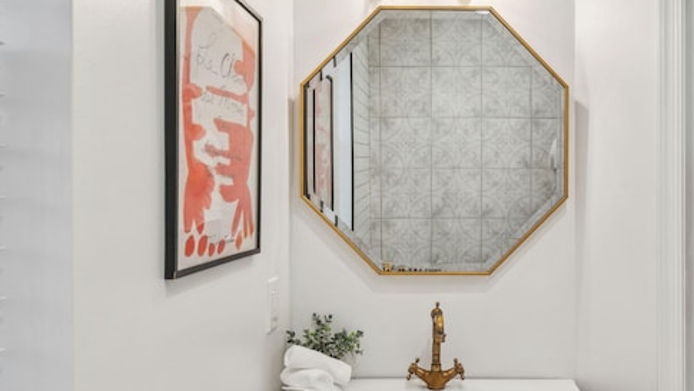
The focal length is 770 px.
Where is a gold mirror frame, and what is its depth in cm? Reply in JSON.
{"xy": [345, 155], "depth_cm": 161.8}
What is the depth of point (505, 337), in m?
1.636
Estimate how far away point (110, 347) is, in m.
0.914
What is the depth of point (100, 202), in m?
0.900
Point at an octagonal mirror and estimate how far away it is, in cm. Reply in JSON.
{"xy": [435, 139], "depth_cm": 162.2}
